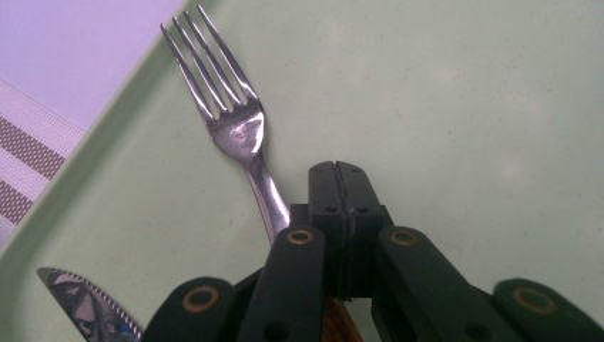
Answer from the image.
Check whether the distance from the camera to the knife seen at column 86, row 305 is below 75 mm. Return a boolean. False
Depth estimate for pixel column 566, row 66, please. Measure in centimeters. Approximately 11.7 cm
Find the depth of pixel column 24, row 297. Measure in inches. Approximately 4.6 in
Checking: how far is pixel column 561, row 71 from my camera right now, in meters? Approximately 0.116 m
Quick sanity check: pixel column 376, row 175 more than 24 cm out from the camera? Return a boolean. False
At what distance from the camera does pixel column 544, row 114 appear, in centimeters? Approximately 11.3 cm
